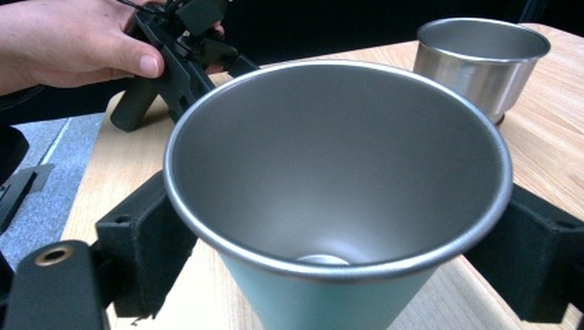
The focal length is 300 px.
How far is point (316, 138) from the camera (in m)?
0.120
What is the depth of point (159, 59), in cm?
20.1
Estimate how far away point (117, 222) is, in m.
0.063
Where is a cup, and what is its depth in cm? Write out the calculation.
Location: (484, 44)
Edges: (429, 22), (524, 83)
Span in pixels = √((524 − 429)² + (83 − 22)²) = 113 px
Real span ≈ 7.7 cm
Depth = focal length × real span / span in pixels = 300 × 7.7 / 113 = 20.4 cm
